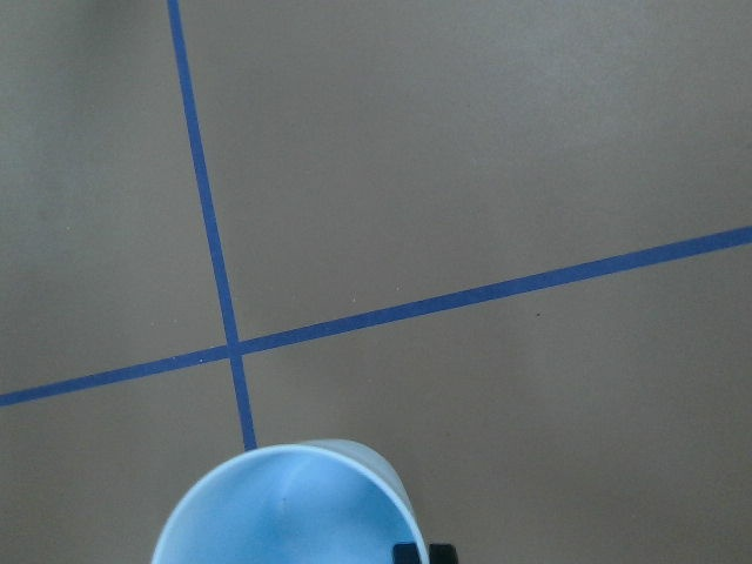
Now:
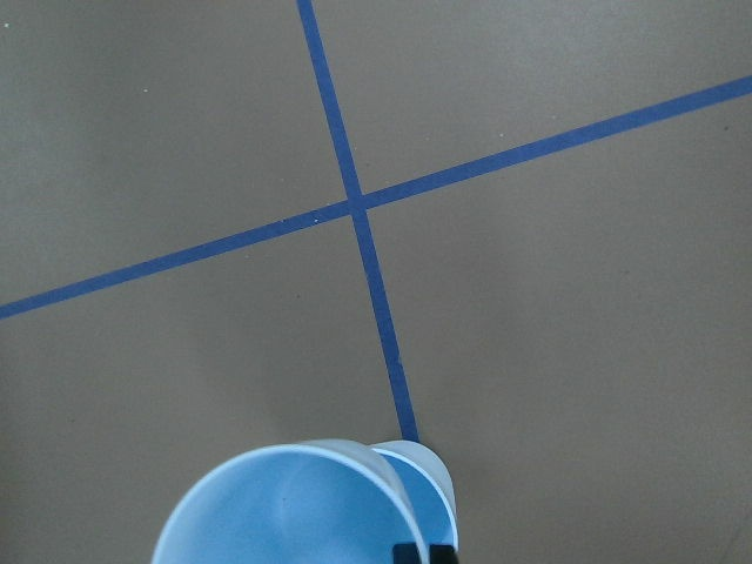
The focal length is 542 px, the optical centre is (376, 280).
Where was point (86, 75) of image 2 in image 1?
[22, 209]
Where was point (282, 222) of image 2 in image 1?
[174, 358]
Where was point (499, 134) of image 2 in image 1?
[352, 299]
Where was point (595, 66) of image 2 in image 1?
[432, 246]
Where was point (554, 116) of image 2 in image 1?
[396, 288]
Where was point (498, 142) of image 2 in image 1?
[350, 306]
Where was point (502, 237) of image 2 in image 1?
[348, 391]
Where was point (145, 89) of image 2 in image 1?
[69, 227]
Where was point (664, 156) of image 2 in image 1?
[483, 334]
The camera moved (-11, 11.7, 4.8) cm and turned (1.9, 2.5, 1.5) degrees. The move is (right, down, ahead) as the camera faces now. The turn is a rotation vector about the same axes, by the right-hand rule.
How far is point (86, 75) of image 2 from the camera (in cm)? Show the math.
In image 1: (22, 209)
Lens distortion: small
Without the rotation = (22, 209) rotated by (-1.9, -2.5, -1.5) degrees = (-13, 235)
Parallax in y = 235 - 75 = 160 px
Pixels from centre = 235 - 280 = -45 px
Depth = (focal length * move down - pixels from centre * move ahead) / parallax = (542 * 11.7 - (-45) * 4.8) / 160 = (6341.4 - (-216)) / 160 = 6557.4 / 160 = 41.0 cm
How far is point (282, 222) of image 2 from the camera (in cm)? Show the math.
In image 1: (174, 358)
Lens distortion: small
Without the rotation = (174, 358) rotated by (-1.9, -2.5, -1.5) degrees = (148, 384)
Parallax in y = 384 - 222 = 162 px
Pixels from centre = 384 - 280 = 104 px
Depth = (focal length * move down - pixels from centre * move ahead) / parallax = (542 * 11.7 - 104 * 4.8) / 162 = (6341.4 - 499.2) / 162 = 5842.2 / 162 = 36.1 cm
